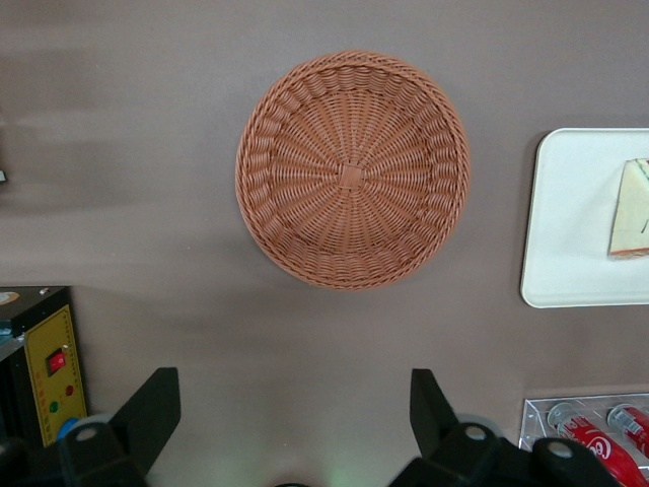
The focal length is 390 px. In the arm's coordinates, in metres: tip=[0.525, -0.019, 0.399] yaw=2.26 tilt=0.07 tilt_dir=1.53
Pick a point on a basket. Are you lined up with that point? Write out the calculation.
Basket: pixel (352, 156)
Going straight down, the gripper lands at: (301, 226)
Offset right in the picture ≈ 0.070 m
Offset up in the picture ≈ 0.094 m
Picture right, in the arm's axes = (cos(yaw), sin(yaw)) = (cos(2.26), sin(2.26)) = (-0.636, 0.772)
Picture up, in the arm's axes = (-sin(yaw), cos(yaw)) = (-0.772, -0.636)
Move = offset right * picture right + offset up * picture up = 0.070 * (-0.636, 0.772) + 0.094 * (-0.772, -0.636) = (-0.117, -0.006) m
Goal = tip + move = (0.525, -0.019) + (-0.117, -0.006) = (0.408, -0.025) m
Length of the move = sqrt((-0.117)^2 + (-0.006)^2) = 0.117 m
Lined up (within 0.02 m)? 0.117 >= 0.02, so no
